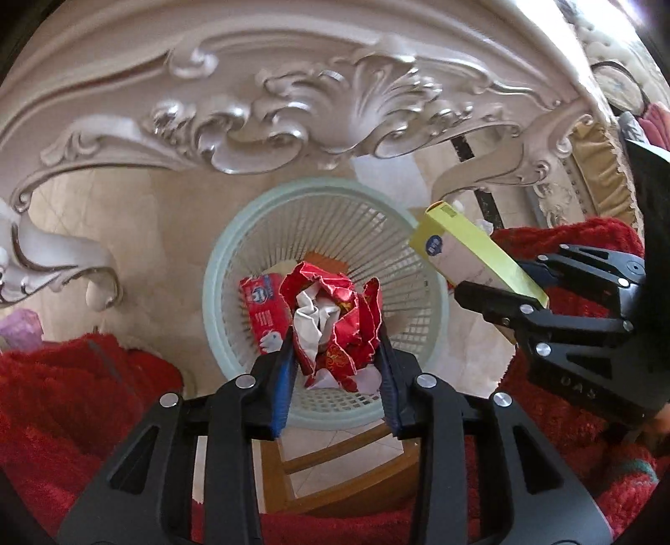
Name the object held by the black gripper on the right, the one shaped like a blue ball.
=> It isn't a blue ball; the gripper on the right holds a yellow-green and white box.
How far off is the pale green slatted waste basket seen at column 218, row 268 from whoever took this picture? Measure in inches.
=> about 8.1 inches
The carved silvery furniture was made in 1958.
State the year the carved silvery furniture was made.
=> 1958
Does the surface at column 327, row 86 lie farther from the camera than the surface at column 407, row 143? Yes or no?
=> no
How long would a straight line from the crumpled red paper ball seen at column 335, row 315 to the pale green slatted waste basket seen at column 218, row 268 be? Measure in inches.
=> about 6.0 inches
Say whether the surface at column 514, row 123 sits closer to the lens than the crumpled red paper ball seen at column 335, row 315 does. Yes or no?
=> no
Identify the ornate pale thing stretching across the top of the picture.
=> Carved, silvery-white furniture
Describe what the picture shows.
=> Two black grippers work over a pale green basket holding crumpled red wrapping and other litter, beneath an ornate carved piece of furniture, with red fuzzy fabric on both sides.
